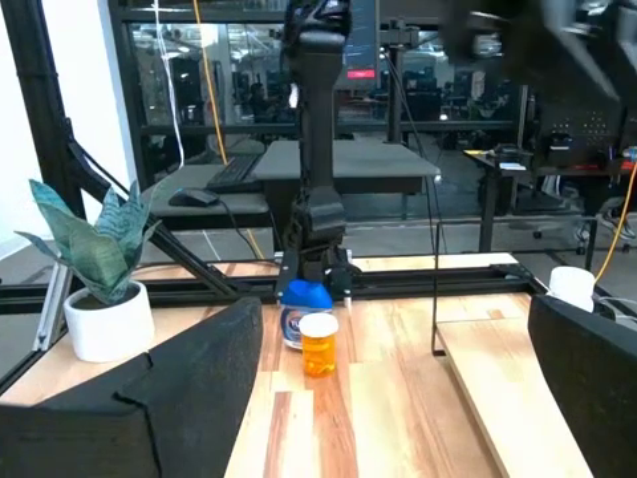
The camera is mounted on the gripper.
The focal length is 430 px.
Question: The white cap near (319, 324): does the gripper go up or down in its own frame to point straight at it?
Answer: It's down in the gripper's frame.

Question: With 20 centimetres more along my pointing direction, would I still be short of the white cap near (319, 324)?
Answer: yes

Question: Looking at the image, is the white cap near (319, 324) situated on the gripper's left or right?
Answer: Easy: left.

